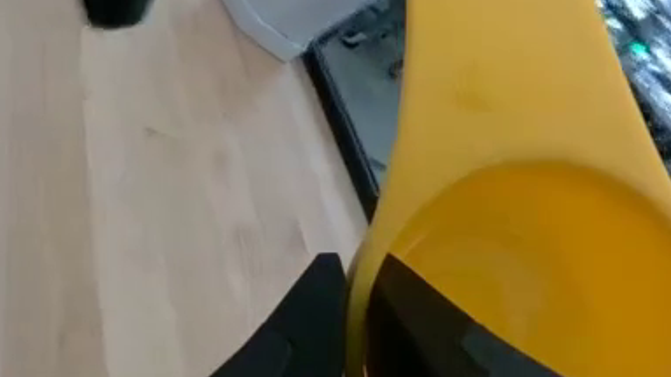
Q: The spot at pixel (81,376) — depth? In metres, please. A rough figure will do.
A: Around 0.24 m.
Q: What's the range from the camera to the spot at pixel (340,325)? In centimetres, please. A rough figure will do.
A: 8 cm from the camera.
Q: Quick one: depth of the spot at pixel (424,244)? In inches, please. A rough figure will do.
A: Approximately 5 in.
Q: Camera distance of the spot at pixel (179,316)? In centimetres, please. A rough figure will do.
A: It's 30 cm away.
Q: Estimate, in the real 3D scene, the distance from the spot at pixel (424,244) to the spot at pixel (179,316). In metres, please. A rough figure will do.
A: I'd say 0.22 m.
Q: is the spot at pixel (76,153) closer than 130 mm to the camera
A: No.
